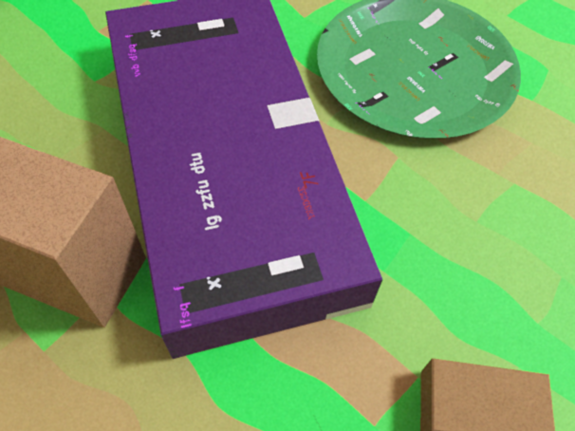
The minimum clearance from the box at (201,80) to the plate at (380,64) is 0.8 inches.
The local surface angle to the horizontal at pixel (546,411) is 0°.
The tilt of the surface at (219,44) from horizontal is 0°.
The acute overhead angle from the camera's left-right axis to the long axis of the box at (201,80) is 74°.
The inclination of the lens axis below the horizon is 58°.
